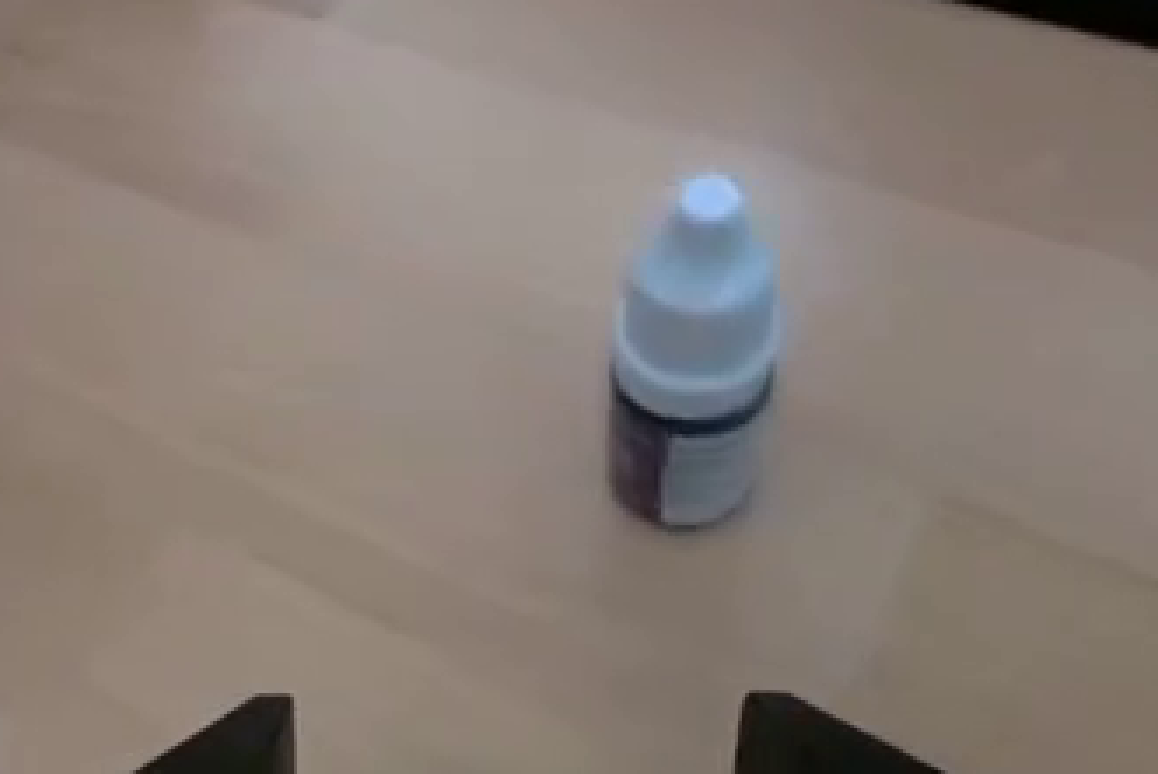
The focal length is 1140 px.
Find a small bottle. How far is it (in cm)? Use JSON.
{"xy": [701, 306], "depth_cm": 11.4}
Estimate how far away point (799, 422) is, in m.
0.152
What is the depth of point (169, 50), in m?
0.208
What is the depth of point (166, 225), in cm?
18.6
